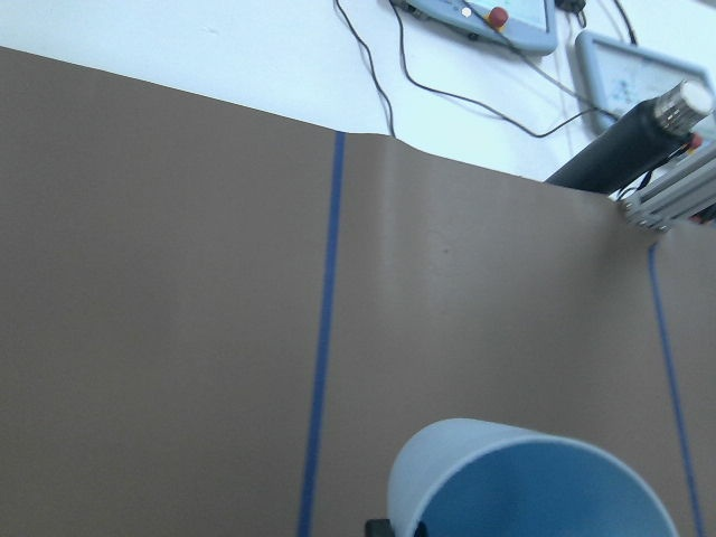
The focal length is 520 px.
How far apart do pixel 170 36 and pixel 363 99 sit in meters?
0.254

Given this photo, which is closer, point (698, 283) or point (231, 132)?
point (231, 132)

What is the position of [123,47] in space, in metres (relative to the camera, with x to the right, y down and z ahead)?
(-0.276, -0.264, 0.611)

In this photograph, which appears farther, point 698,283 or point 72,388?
point 698,283

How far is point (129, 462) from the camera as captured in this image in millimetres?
359

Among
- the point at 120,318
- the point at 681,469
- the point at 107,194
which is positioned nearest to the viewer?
the point at 120,318

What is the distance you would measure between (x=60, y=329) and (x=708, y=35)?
1.333 meters

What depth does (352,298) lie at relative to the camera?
468mm

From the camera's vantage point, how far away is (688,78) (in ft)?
3.132

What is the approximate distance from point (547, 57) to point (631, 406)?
0.618 m

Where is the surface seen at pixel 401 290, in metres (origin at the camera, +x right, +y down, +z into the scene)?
(0.040, 0.018, 0.489)

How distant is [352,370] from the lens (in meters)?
0.442

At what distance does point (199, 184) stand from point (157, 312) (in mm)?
124

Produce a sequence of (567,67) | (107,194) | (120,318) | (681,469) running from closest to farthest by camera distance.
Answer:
(120,318)
(107,194)
(681,469)
(567,67)

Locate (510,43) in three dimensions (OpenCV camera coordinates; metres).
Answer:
(0.241, -0.362, 0.823)

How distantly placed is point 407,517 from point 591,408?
39.2cm

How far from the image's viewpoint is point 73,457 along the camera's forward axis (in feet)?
1.145

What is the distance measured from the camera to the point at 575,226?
23.63 inches

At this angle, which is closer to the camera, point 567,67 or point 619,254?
point 619,254

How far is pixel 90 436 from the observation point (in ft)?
1.172

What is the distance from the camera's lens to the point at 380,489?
0.412 metres

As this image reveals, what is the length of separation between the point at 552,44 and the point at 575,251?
17.65 inches

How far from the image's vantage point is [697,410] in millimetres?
560
